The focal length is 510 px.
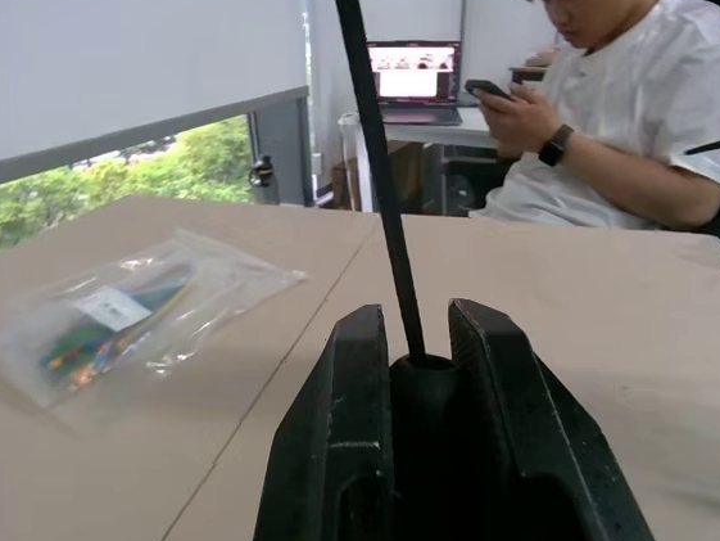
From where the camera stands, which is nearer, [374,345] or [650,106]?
[374,345]

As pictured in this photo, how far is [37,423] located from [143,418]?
6.4 cm

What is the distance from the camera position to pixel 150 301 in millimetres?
406

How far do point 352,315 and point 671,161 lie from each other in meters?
0.850

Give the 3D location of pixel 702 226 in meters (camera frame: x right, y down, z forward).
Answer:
(0.555, -0.071, 0.803)

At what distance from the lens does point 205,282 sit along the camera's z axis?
0.446 metres

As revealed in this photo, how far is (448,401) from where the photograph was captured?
7.6cm

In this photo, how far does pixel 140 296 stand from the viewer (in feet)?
1.331

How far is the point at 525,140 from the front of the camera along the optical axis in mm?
840

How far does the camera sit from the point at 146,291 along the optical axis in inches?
16.38

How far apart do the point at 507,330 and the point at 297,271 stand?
411mm

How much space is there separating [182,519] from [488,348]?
23.2 cm

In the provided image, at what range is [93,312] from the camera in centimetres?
37.4

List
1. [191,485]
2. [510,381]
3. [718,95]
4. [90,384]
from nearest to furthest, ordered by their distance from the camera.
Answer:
1. [510,381]
2. [191,485]
3. [90,384]
4. [718,95]

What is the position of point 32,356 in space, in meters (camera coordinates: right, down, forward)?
(-0.225, 0.060, 0.346)

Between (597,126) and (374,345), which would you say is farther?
(597,126)

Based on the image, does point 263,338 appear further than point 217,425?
Yes

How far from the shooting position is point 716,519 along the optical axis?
0.771 ft

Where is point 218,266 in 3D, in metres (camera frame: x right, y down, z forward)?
(-0.131, -0.003, 0.471)

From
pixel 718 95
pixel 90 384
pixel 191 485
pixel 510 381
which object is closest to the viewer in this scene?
pixel 510 381

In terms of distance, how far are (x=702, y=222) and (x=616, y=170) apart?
0.521 ft

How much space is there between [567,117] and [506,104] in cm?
14.4

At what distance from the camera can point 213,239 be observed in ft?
1.820
